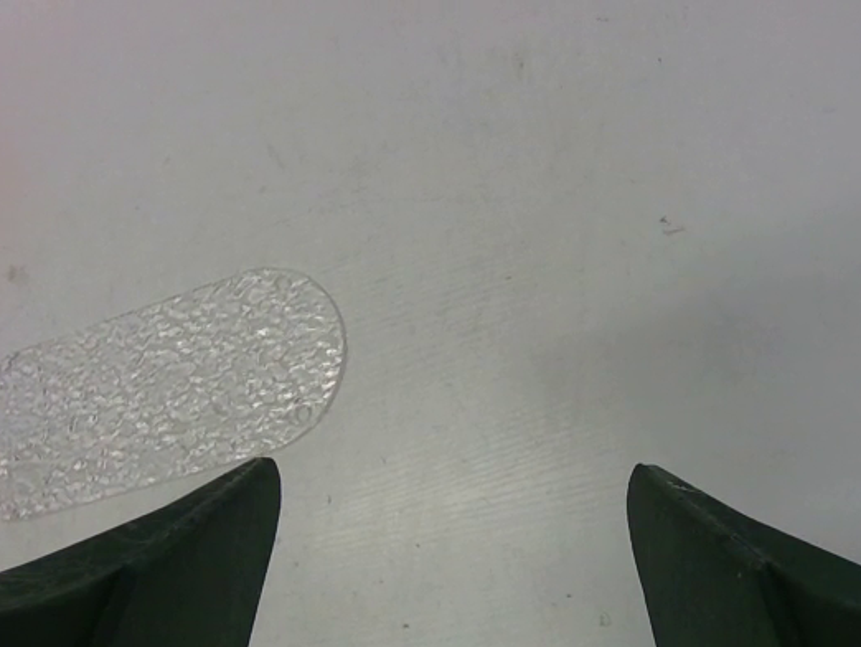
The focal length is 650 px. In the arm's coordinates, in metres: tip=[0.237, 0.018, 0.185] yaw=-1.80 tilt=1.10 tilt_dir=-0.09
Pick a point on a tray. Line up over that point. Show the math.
Tray: at (155, 390)
Spot straight below the gripper: (560, 508)
Gap right in the picture ≈ -0.253 m
Gap up in the picture ≈ 0.076 m
Picture right, in the arm's axes = (cos(yaw), sin(yaw)) = (cos(-1.80), sin(-1.80)) = (-0.227, -0.974)
Picture up, in the arm's axes = (-sin(yaw), cos(yaw)) = (0.974, -0.227)
Move = gap right · picture right + gap up · picture up = -0.253 · (-0.227, -0.974) + 0.076 · (0.974, -0.227) = (0.131, 0.229) m
Goal = tip + move = (0.237, 0.018) + (0.131, 0.229) = (0.368, 0.247) m
Length of the move = √(0.131² + 0.229²) = 0.264 m
Lined up to begin with (within 0.02 m)? 0.264 ≥ 0.02, so no
